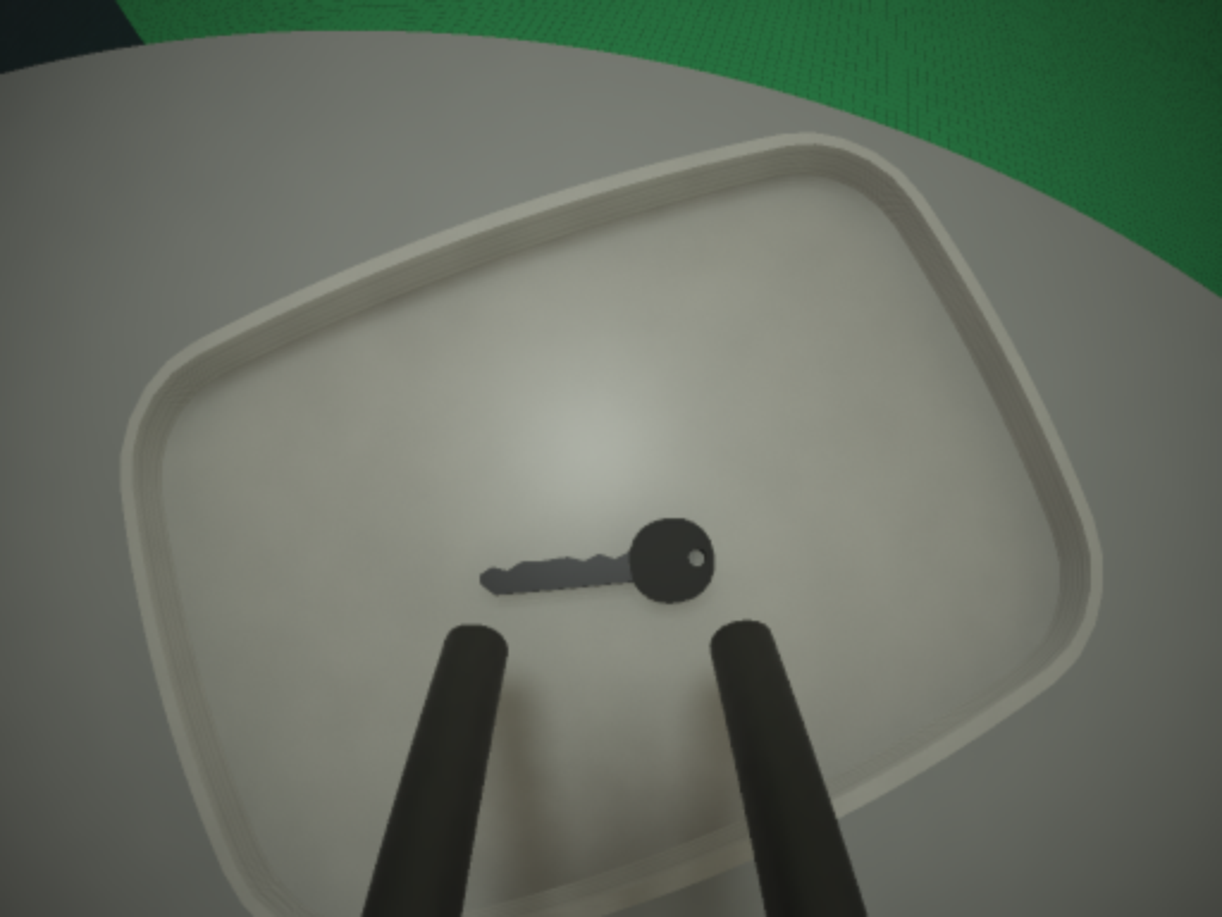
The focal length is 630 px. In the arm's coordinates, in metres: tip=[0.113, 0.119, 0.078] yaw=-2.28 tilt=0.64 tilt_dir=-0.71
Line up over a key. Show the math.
Key: pixel (643, 567)
Where the gripper would land if lowered vertically: (608, 639)
Offset right in the image: about 0.008 m
Offset up in the image: about 0.016 m
Image right, in the arm's axes = (cos(yaw), sin(yaw)) = (cos(-2.28), sin(-2.28)) = (-0.651, -0.759)
Image up, in the arm's axes = (-sin(yaw), cos(yaw)) = (0.759, -0.651)
Move = offset right * image right + offset up * image up = 0.008 * (-0.651, -0.759) + 0.016 * (0.759, -0.651) = (0.007, -0.016) m
New position = tip + move = (0.113, 0.119) + (0.007, -0.016) = (0.120, 0.103) m
Length of the move = sqrt(0.007^2 + (-0.016)^2) = 0.017 m
Lined up before the move (within 0.02 m)? 0.017 < 0.02, so yes
